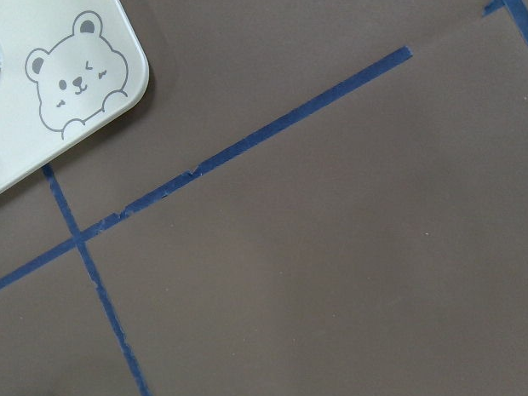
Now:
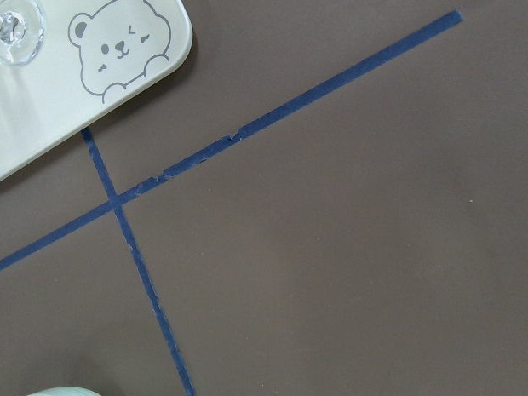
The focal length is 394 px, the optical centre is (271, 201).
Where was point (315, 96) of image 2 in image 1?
[272, 131]
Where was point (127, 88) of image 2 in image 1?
[86, 124]
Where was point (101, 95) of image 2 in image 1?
[60, 131]
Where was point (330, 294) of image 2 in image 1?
[294, 328]
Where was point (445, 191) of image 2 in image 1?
[402, 224]
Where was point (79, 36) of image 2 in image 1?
[36, 71]
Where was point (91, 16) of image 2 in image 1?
[48, 52]
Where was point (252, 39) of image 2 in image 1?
[209, 75]
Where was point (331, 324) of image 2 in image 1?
[296, 357]
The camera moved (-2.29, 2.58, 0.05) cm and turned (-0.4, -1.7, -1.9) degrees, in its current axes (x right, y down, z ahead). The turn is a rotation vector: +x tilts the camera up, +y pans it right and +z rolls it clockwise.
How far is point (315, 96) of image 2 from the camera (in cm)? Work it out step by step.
Match in image 1: (272, 131)
Lens distortion: small
Without the rotation = (272, 131) rotated by (0.4, 1.7, 1.9) degrees = (286, 128)
Parallax in y = 128 - 96 = 32 px
Pixels from centre = 128 - 201 = -73 px
Depth = (focal length * move down - pixels from centre * move ahead) / parallax = (394 * 2.58 - (-73) * 0.05) / 32 = (1016.52 - (-3.65)) / 32 = 1020.17 / 32 = 31.9 cm
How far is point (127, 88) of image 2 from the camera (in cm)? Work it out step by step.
Match in image 1: (86, 124)
Lens distortion: small
Without the rotation = (86, 124) rotated by (0.4, 1.7, 1.9) degrees = (102, 116)
Parallax in y = 116 - 88 = 28 px
Pixels from centre = 116 - 201 = -85 px
Depth = (focal length * move down - pixels from centre * move ahead) / parallax = (394 * 2.58 - (-85) * 0.05) / 28 = (1016.52 - (-4.25)) / 28 = 1020.77 / 28 = 36.5 cm
